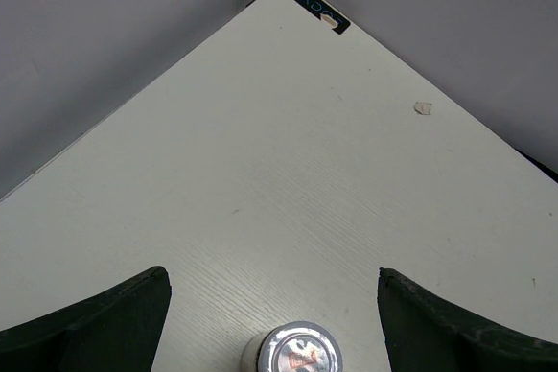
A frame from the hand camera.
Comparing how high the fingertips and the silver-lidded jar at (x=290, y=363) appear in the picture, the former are higher.
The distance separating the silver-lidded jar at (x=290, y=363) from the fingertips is 5 inches.
